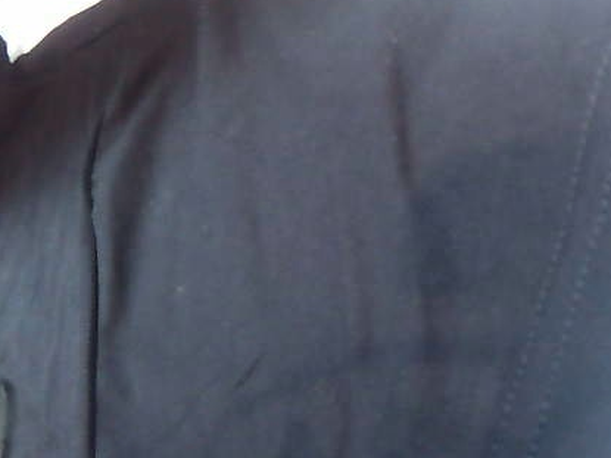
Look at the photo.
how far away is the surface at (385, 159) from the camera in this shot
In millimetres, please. The surface at (385, 159) is at a depth of 134 millimetres.
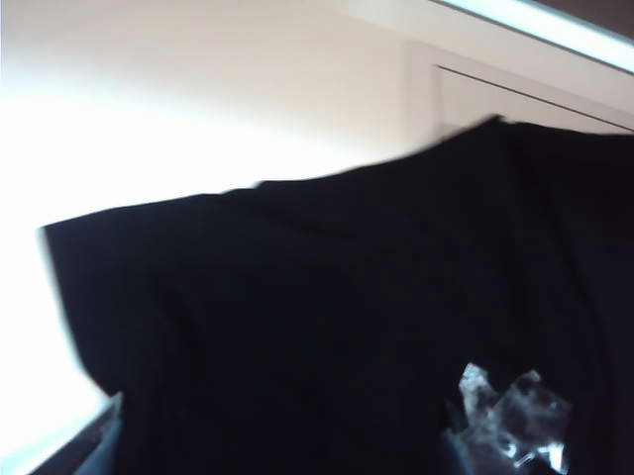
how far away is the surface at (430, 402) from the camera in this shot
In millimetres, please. The surface at (430, 402) is at a depth of 131 millimetres.
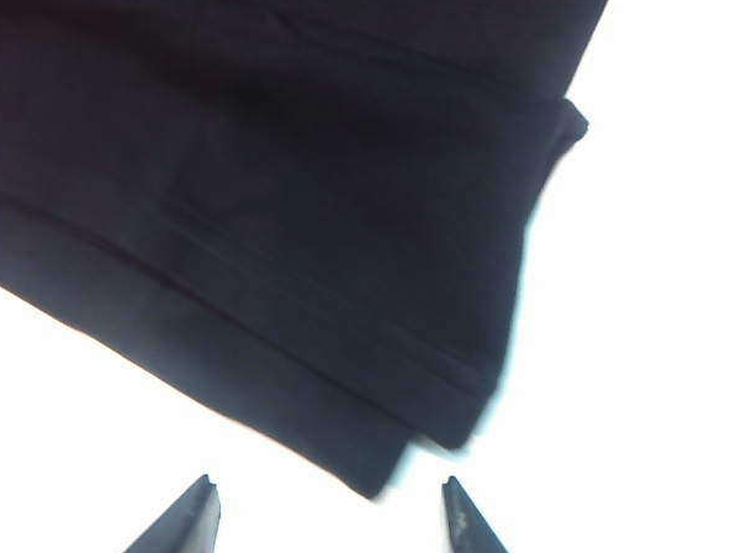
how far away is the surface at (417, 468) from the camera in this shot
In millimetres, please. The surface at (417, 468) is at a depth of 149 millimetres.
